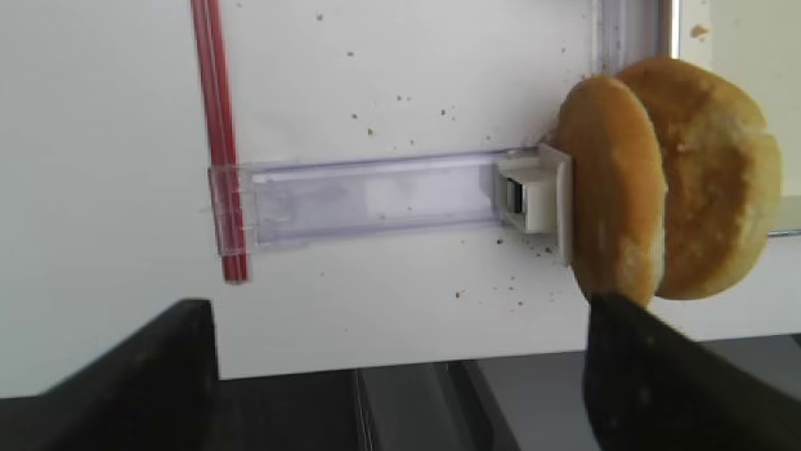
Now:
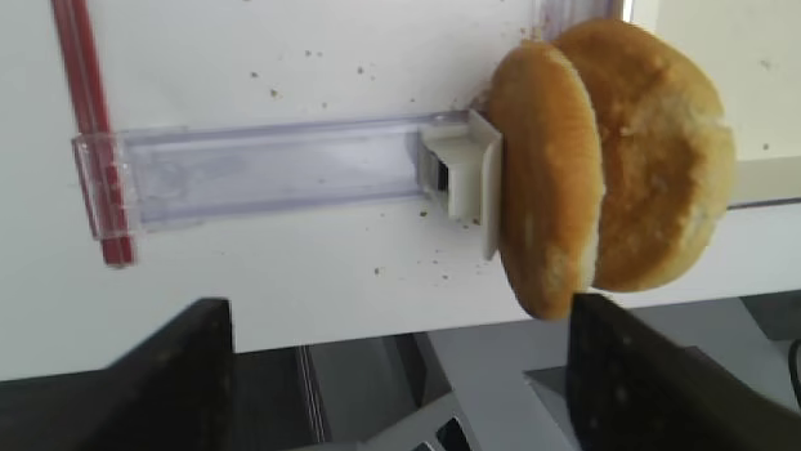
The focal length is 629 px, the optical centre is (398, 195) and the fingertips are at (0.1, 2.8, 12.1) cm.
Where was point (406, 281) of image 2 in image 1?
[484, 306]
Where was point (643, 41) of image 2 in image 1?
[689, 70]
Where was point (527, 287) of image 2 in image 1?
[601, 286]
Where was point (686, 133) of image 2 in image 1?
[735, 142]
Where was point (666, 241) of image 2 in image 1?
[727, 241]
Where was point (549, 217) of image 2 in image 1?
[619, 213]
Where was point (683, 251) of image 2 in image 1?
[743, 249]
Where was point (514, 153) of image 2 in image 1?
[583, 170]
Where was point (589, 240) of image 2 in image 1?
[657, 232]
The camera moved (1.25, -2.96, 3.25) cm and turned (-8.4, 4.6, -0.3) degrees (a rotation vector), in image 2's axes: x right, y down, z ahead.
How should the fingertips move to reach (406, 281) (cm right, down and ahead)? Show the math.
In image 1: (484, 306)
Lens distortion: small
Without the rotation = (484, 306) rotated by (8.4, -4.6, 0.3) degrees = (432, 212)
Shift in y = 212 - 281 = -69 px
Pixels from centre = 212 - 195 = 17 px
Depth = (focal length * move down - pixels from centre * move ahead) / shift = (629 * (-2.96) - 17 * 3.25) / (-69) = (-1861.84 - 55.25) / (-69) = -1917.09 / (-69) = 27.8 cm
Right of the camera = (x - centre x) * depth / focal length = (406 - 398) * 27.8 / 629 = 0.4 cm
Down from the camera = (y - centre y) * depth / focal length = (281 - 195) * 27.8 / 629 = 3.8 cm
From the fingertips = (right, down, depth) - fingertips = (0.4, 3.8, 27.8) - (0.1, 2.8, 12.1) = (0.3, 1.0, 15.7) cm
Is that point where the fingertips would close? no
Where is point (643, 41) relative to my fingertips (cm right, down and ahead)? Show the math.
In image 1: (689, 70)
Lens distortion: small
Without the rotation = (689, 70) rotated by (8.4, -4.6, 0.3) degrees = (641, -22)
Shift in y = -22 - 41 = -63 px
Pixels from centre = -22 - 195 = -217 px
Depth = (focal length * move down - pixels from centre * move ahead) / shift = (629 * (-2.96) - (-217) * 3.25) / (-63) = (-1861.84 - (-705.25)) / (-63) = -1156.59 / (-63) = 18.4 cm
Right of the camera = (x - centre x) * depth / focal length = (643 - 398) * 18.4 / 629 = 7.2 cm
Down from the camera = (y - centre y) * depth / focal length = (41 - 195) * 18.4 / 629 = -4.5 cm
From the fingertips = (right, down, depth) - fingertips = (7.2, -4.5, 18.4) - (0.1, 2.8, 12.1) = (7.1, -7.3, 6.3) cm
Is that point where the fingertips would close? no
